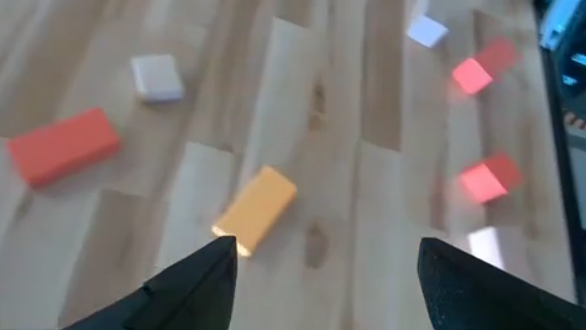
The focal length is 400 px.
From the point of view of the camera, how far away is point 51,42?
11.51 inches

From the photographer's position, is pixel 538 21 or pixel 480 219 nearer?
pixel 480 219

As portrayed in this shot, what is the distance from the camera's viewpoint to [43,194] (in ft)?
0.822

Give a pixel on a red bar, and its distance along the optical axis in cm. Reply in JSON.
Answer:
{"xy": [62, 147], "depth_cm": 25.3}

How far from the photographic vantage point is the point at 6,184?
0.247m

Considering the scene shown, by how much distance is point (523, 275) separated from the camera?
1.096ft

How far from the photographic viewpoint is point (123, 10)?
321 millimetres

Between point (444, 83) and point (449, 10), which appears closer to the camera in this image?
point (444, 83)

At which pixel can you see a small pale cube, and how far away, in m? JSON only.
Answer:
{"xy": [157, 78], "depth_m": 0.293}

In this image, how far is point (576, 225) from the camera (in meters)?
0.375

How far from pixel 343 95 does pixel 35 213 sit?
0.808 feet

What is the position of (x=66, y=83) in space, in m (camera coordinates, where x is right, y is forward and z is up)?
(-0.158, 0.284, 0.057)

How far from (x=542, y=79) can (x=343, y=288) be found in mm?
344

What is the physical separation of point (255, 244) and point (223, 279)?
180 millimetres

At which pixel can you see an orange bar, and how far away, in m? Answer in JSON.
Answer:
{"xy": [256, 207], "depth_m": 0.275}

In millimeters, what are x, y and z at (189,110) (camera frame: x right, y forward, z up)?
(-77, 304, 40)

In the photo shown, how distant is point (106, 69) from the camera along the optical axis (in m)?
0.297

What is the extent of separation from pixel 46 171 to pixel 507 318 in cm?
26.0

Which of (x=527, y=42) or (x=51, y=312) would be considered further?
(x=527, y=42)

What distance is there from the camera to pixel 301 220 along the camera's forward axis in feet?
0.968
